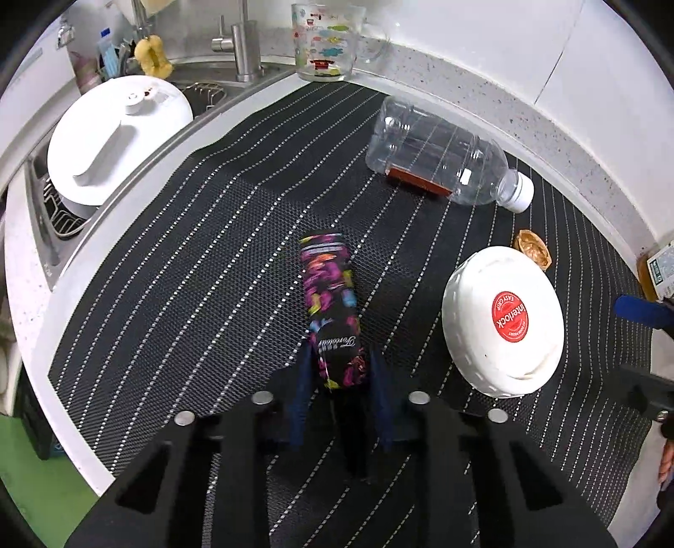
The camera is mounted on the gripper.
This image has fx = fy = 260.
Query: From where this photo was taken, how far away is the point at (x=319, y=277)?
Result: ~4.8 inches
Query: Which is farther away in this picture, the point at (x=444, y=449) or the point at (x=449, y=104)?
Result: The point at (x=449, y=104)
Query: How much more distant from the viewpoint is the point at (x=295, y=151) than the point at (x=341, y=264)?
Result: ~2.5 inches
